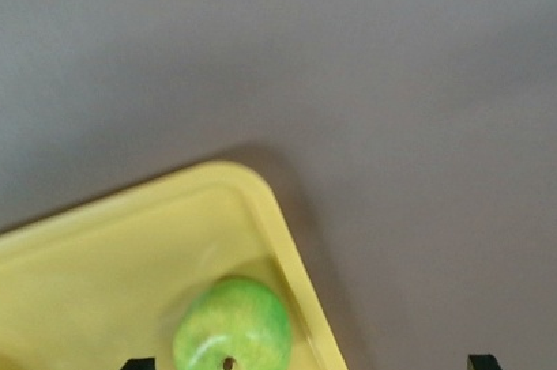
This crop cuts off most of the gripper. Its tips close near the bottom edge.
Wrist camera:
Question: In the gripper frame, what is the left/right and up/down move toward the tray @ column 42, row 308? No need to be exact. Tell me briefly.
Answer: Go 0.21 m to the left and 0.06 m down.

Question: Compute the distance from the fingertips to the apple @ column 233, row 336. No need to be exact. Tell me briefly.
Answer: The apple @ column 233, row 336 is 0.18 m away.

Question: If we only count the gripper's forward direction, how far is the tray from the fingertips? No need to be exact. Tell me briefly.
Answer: About 0.22 m.

